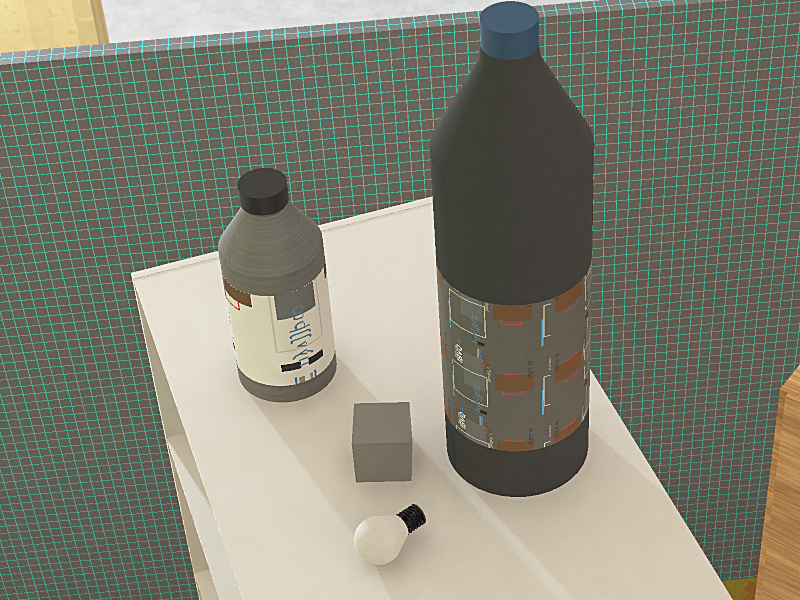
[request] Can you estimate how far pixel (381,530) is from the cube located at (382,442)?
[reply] 6.4 centimetres
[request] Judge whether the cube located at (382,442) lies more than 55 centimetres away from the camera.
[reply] Yes
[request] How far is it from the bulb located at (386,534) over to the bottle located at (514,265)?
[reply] 18.2 centimetres
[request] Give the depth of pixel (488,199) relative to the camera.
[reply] 91.0 centimetres
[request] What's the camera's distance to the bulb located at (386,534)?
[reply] 100.7 centimetres
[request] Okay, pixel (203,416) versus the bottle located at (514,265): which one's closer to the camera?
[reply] The bottle located at (514,265)
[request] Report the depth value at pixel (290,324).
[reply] 108.7 centimetres
